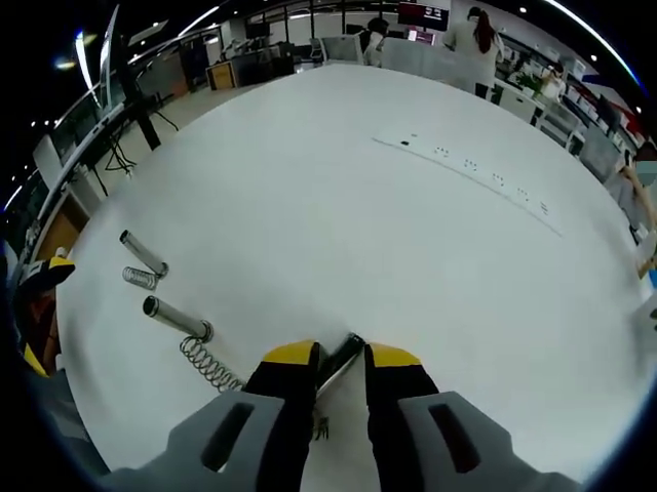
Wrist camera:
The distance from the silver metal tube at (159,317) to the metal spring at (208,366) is 0.05 m.
